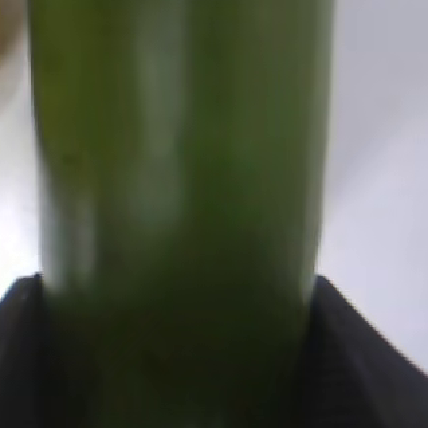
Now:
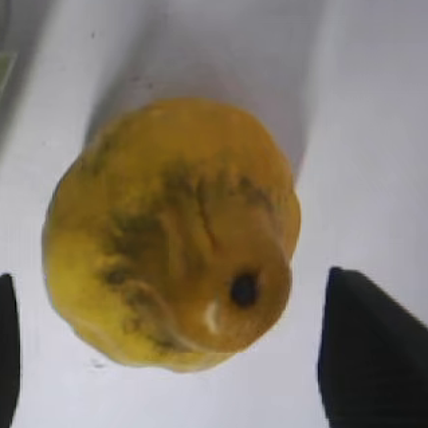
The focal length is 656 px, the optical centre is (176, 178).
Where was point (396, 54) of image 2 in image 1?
out of view
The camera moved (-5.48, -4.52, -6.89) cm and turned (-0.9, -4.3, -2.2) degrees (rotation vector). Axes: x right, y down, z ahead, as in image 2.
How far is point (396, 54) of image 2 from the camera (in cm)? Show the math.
In image 1: out of view, so can't triangulate
Estimated depth ≈ 19.7 cm
